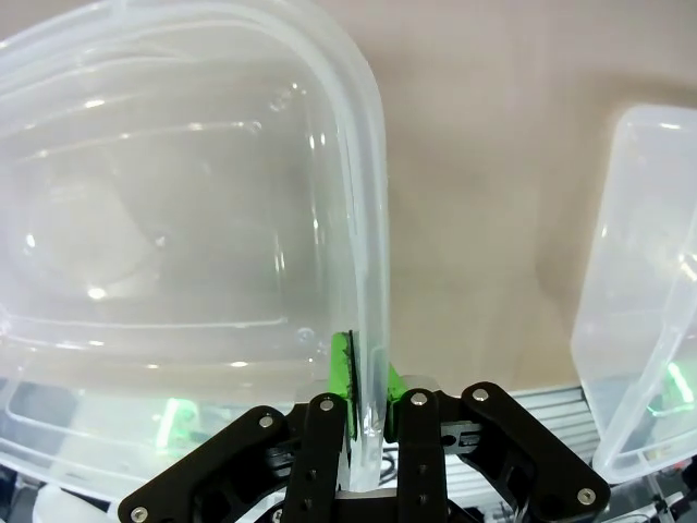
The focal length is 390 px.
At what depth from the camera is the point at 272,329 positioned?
0.20 meters

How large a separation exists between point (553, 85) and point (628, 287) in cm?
14.2

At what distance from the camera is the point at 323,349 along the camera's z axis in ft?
0.70

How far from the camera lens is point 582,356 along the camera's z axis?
24.0cm

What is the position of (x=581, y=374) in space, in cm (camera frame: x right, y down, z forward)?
(17.1, 7.7, 25.0)

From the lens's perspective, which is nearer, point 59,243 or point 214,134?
point 214,134

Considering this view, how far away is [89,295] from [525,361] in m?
0.28

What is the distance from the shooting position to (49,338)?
0.707 feet

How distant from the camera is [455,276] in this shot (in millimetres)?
206

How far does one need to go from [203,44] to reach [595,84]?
0.18 meters

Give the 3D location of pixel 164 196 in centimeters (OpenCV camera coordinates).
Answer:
(-8.6, -3.5, 16.9)

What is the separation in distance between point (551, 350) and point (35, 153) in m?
0.34

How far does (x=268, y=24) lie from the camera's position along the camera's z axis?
5.33 inches

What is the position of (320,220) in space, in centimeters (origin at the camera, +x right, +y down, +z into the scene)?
(-1.3, -2.3, 18.1)

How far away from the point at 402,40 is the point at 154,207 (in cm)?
13.6

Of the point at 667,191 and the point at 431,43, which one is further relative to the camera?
the point at 667,191

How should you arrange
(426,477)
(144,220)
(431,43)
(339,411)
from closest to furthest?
(426,477), (339,411), (431,43), (144,220)

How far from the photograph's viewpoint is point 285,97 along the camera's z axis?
15.0cm

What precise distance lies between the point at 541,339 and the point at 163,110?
249 mm

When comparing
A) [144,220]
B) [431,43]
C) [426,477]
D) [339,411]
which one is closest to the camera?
[426,477]

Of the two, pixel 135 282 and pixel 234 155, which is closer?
pixel 234 155

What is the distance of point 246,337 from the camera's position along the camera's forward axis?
0.682 feet

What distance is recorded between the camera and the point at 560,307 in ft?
0.71
